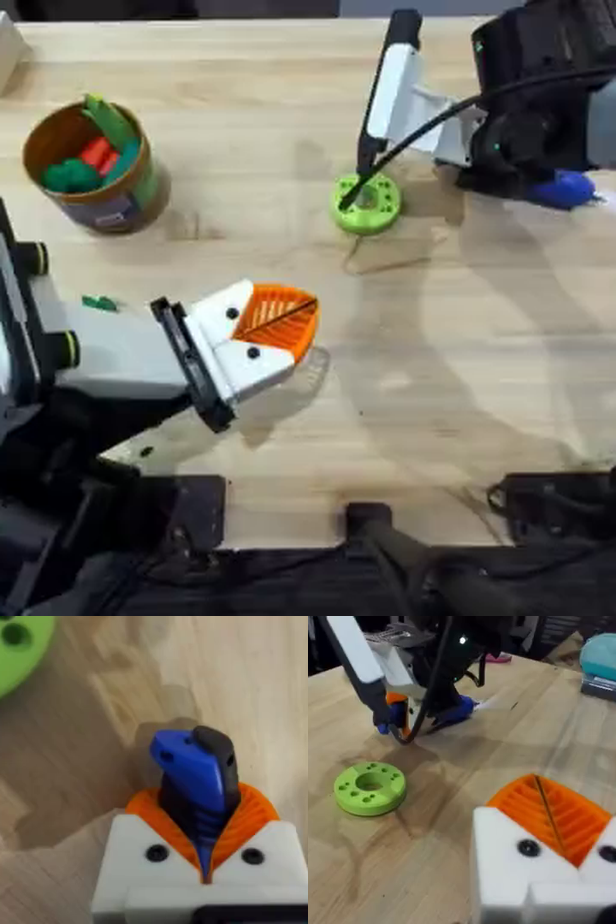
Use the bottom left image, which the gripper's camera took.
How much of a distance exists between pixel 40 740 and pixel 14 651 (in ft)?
0.158

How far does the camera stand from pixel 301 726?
25.7cm

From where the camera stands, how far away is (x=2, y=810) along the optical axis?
0.159 metres

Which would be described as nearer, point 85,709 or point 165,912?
point 165,912

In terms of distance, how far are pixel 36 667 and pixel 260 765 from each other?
180mm

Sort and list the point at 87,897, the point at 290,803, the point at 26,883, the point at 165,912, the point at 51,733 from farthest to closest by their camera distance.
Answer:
the point at 290,803, the point at 87,897, the point at 26,883, the point at 51,733, the point at 165,912

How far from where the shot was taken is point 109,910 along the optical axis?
0.343 feet

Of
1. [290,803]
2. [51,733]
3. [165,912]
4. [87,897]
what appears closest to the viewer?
[165,912]

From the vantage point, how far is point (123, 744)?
176 millimetres

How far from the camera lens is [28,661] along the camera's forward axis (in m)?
0.117

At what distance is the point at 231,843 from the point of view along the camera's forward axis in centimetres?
12.7

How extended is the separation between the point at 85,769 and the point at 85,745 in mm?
14

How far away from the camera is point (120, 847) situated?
13.1cm

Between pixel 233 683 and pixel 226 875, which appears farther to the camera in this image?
pixel 233 683

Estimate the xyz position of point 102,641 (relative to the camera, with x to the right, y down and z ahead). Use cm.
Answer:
(-2.3, -5.9, 14.7)

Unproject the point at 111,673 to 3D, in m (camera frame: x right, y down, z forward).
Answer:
(-0.020, -0.047, 0.156)

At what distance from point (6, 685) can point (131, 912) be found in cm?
8.8

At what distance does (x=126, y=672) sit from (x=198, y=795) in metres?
0.072

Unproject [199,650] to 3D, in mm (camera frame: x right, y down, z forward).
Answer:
(26, -68, 174)

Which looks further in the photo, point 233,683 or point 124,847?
point 233,683

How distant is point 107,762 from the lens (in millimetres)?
176

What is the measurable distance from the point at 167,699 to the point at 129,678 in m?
0.027

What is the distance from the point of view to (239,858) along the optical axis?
116 millimetres
